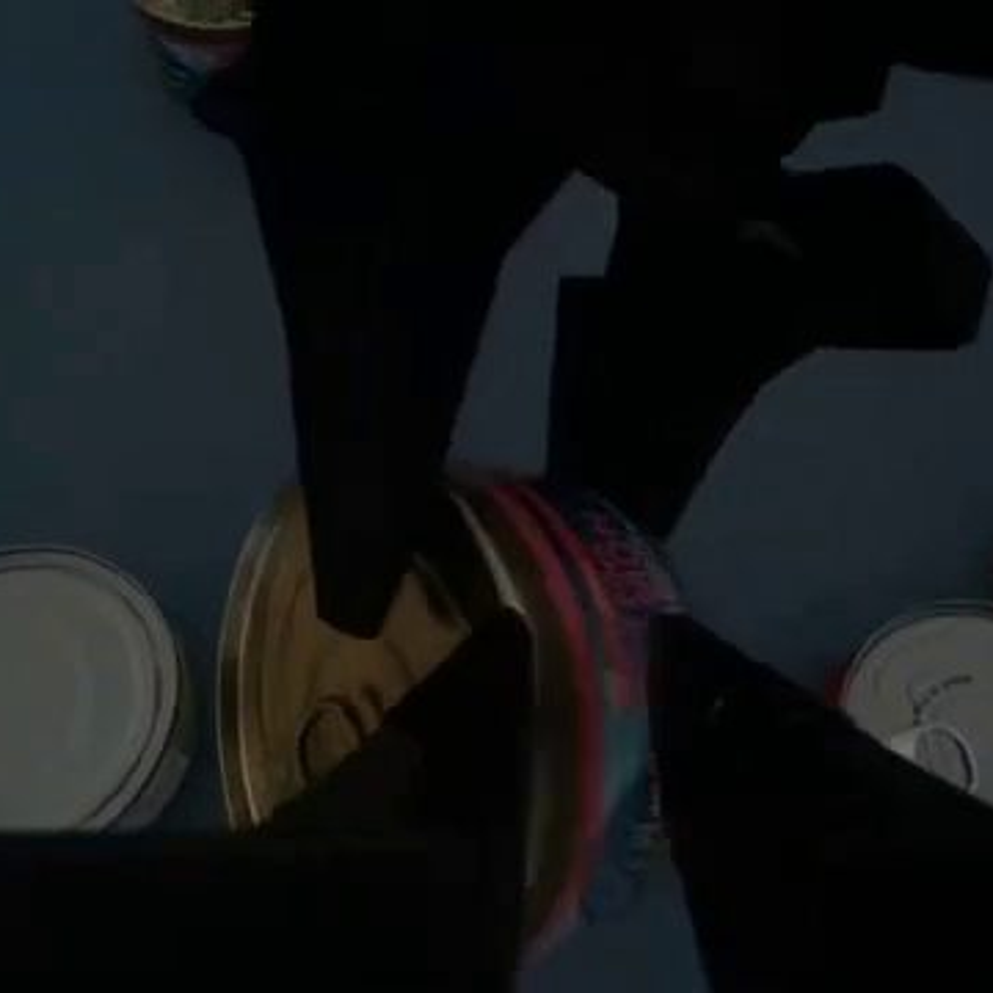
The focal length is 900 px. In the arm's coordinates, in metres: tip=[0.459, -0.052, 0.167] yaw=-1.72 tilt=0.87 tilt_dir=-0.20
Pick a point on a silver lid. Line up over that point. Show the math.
Silver lid: at (972, 690)
Going straight down, the gripper lands at: (595, 683)
Error right in the image ≈ 0.120 m
Error up in the image ≈ 0.039 m
Image right, in the arm's axes = (cos(yaw), sin(yaw)) = (cos(-1.72), sin(-1.72)) = (-0.149, -0.989)
Image up, in the arm's axes = (-sin(yaw), cos(yaw)) = (0.989, -0.149)
Move = error right * image right + error up * image up = 0.120 * (-0.149, -0.989) + 0.039 * (0.989, -0.149) = (0.021, -0.124) m
Goal = tip + move = (0.459, -0.052) + (0.021, -0.124) = (0.480, -0.176) m
Distance to move = sqrt(0.021^2 + (-0.124)^2) = 0.126 m
Lined up before the move (within 0.02 m)? 0.126 >= 0.02, so no
